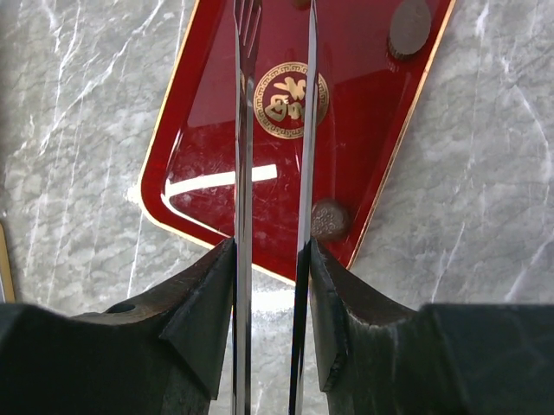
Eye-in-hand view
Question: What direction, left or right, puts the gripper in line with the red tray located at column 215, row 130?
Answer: left

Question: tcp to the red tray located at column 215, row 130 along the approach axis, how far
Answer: 12.9 centimetres

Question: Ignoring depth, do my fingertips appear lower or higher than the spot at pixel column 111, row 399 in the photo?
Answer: higher

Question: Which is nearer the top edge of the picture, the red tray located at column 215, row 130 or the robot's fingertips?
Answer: the red tray located at column 215, row 130

